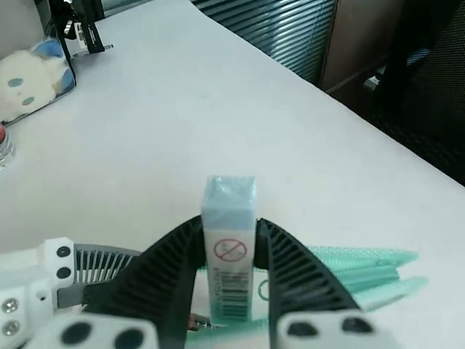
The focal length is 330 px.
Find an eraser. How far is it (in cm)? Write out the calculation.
Location: (229, 251)
Opposite edges: (205, 250), (254, 250)
Size in the image = 254 - 205 = 49 px
Actual size: about 1.9 cm
Distance = focal length * actual size / size in the image = 330 * 1.9 / 49 = 12.8 cm
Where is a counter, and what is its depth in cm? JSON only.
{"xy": [182, 109], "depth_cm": 47.7}
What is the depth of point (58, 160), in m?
0.403
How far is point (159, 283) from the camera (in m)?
0.093
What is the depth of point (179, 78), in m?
0.519
